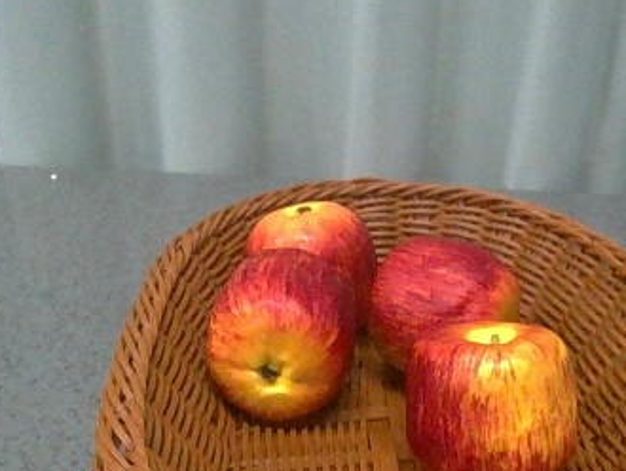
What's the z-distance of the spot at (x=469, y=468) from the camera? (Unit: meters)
Approx. 0.263 meters
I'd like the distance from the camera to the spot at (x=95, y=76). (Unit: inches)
Approx. 27.6 inches
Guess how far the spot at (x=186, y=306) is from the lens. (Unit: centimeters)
Approx. 34.7 centimeters
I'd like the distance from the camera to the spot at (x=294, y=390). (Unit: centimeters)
Approx. 31.4 centimeters
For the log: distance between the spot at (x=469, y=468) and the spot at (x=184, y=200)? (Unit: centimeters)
Approx. 40.4 centimeters
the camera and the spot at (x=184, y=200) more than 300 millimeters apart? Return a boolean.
True
